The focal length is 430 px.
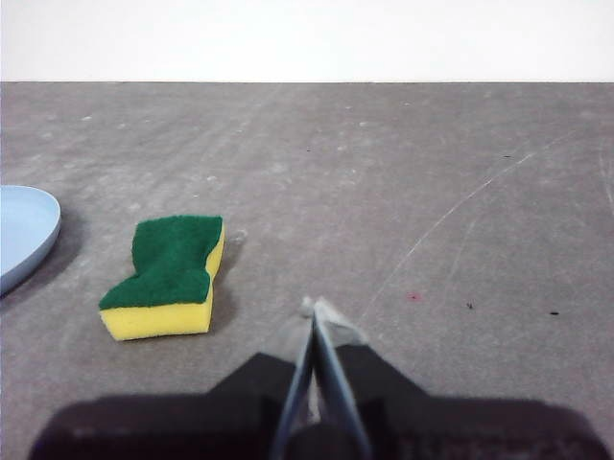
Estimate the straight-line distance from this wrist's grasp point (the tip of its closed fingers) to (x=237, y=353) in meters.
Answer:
0.16

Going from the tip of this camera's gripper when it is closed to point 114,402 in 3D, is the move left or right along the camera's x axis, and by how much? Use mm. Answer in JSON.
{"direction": "left", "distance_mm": 26}

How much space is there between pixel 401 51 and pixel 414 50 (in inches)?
0.85

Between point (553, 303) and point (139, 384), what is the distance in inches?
10.67

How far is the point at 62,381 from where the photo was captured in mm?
263

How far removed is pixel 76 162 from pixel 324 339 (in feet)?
1.75

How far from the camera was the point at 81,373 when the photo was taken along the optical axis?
268 millimetres

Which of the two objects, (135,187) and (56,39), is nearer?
(135,187)

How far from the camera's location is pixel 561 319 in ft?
0.93

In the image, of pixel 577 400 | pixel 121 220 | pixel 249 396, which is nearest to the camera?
pixel 249 396

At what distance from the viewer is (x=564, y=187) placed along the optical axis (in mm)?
418

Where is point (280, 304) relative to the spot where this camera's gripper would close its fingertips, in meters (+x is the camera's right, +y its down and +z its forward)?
(-0.024, 0.028, 0.175)

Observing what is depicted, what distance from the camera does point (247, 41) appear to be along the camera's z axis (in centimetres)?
75.5

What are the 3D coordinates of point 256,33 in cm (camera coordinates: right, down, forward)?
(-9.9, -33.6, 74.4)

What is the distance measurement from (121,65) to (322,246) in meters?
0.68

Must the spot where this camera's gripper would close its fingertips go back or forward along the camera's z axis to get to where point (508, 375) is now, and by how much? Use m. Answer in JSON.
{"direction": "forward", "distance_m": 0.117}

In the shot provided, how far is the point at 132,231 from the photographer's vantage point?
0.40m

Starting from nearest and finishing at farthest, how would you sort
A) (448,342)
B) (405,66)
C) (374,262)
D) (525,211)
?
(448,342), (374,262), (525,211), (405,66)

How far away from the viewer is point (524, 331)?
0.905 feet

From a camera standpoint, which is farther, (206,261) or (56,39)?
(56,39)

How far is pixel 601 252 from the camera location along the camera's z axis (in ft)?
1.10

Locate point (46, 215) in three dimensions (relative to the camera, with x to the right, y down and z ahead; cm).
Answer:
(-24.7, -1.3, 40.0)

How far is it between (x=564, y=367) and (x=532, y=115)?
42.7 centimetres

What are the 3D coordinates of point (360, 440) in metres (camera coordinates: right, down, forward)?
(0.008, 0.036, 0.074)

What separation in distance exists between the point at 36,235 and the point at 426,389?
352mm

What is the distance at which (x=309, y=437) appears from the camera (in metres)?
0.09

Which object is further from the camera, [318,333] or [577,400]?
[577,400]
